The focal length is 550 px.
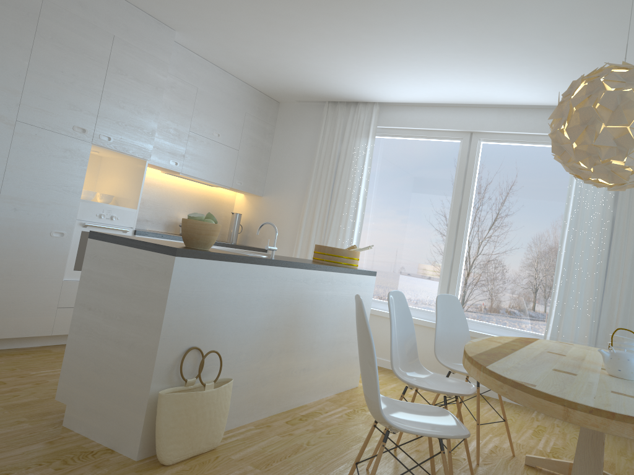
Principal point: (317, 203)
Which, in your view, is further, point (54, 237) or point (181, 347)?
point (54, 237)

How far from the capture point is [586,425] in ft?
5.42

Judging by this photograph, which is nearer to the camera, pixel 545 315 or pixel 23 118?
pixel 23 118

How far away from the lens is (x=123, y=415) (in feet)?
8.16

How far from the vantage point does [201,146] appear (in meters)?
5.48

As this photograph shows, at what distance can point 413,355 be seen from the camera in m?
3.10

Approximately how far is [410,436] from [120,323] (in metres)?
1.93

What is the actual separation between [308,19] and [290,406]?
2715 mm

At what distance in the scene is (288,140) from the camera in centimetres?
644

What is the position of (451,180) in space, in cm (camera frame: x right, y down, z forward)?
(135, -23, 554)

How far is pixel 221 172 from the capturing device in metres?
5.79

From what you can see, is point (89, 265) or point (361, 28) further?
point (361, 28)

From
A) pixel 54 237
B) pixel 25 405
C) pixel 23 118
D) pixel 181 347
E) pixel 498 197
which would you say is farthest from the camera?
pixel 498 197

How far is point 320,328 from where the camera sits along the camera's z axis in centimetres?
380

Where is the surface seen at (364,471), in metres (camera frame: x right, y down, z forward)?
(0.24, 1.34, 2.74)

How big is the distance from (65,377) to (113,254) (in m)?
0.66

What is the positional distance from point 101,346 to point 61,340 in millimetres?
1868

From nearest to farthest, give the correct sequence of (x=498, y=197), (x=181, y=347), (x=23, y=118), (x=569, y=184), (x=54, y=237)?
(x=181, y=347) < (x=23, y=118) < (x=54, y=237) < (x=569, y=184) < (x=498, y=197)

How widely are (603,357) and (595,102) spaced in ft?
3.78

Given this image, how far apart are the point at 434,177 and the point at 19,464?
4385mm

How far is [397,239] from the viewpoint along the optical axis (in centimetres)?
571

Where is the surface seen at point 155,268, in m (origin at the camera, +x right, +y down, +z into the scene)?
(-0.74, 0.30, 2.53)

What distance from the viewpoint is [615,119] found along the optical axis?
247 centimetres
